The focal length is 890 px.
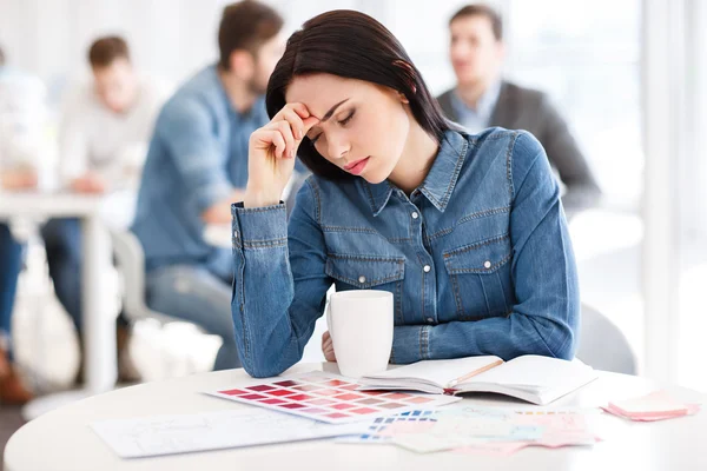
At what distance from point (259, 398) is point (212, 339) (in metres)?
3.51

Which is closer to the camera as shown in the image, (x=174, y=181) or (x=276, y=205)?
(x=276, y=205)

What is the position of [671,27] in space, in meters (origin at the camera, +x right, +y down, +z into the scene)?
(0.98, -0.64, 2.76)

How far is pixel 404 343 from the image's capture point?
4.23ft

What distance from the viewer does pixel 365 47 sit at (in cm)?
131

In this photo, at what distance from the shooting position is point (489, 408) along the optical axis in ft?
3.31

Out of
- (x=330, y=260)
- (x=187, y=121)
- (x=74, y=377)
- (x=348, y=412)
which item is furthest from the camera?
(x=74, y=377)

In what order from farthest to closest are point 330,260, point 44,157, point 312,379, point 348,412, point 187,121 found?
point 44,157 > point 187,121 > point 330,260 > point 312,379 > point 348,412

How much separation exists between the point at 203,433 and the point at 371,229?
0.53 metres

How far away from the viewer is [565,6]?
10.9ft

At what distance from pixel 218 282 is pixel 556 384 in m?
1.89

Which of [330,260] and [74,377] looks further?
[74,377]

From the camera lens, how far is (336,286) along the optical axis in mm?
1432

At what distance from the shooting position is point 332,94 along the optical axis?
51.5 inches

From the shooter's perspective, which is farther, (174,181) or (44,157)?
(44,157)

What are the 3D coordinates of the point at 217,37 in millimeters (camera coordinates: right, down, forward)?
(-444, -647, 2918)

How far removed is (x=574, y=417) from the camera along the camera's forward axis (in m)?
0.96

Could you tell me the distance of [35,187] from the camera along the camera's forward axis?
3.82m

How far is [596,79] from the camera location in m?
3.25

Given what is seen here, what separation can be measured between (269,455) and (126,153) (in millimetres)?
3465

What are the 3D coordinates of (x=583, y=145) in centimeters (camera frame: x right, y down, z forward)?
(83, -33, 324)

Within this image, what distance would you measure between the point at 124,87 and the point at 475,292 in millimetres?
3144

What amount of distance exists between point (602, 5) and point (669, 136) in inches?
25.5
